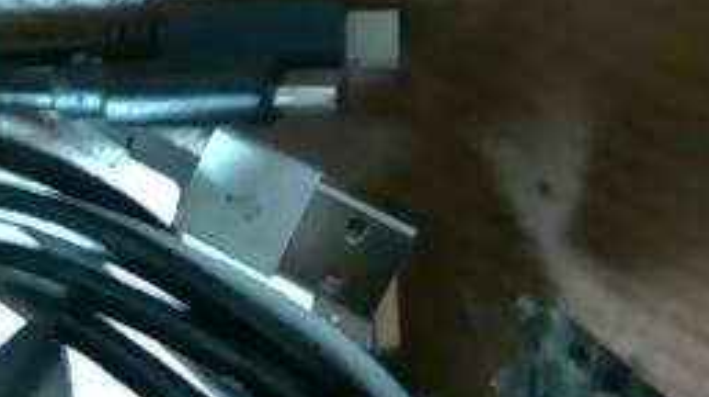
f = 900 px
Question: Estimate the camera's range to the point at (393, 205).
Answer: ~11.6 centimetres

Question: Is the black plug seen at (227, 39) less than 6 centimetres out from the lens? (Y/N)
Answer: N

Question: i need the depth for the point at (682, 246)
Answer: ~11.2 centimetres

